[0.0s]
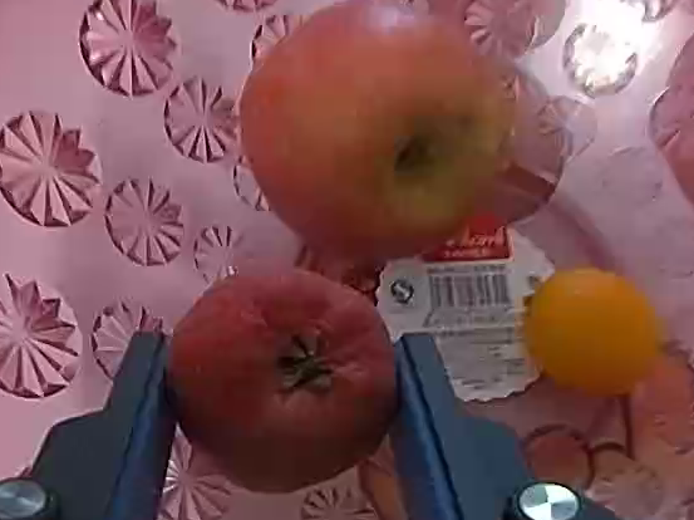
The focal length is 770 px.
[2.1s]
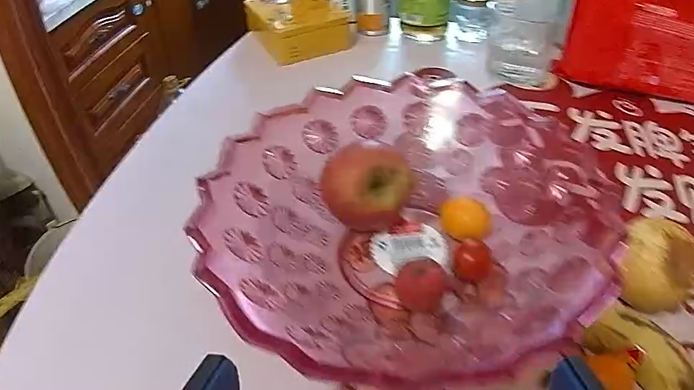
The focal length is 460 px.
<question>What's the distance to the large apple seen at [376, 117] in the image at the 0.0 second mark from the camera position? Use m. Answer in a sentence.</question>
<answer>The large apple seen at [376, 117] in the image at the 0.0 second mark has a depth from the camera of 0.169 meters.</answer>
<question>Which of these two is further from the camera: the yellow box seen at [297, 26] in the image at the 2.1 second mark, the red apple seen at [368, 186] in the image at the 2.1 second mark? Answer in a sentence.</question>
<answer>As for the yellow box seen at [297, 26] in the image at the 2.1 second mark and the red apple seen at [368, 186] in the image at the 2.1 second mark, the farther away is the yellow box.</answer>
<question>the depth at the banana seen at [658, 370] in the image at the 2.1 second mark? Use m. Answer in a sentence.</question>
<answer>The z-distance from the camera to the banana seen at [658, 370] in the image at the 2.1 second mark is 0.230 meters.</answer>
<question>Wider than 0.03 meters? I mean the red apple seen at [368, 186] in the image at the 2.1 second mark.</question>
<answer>Yep</answer>
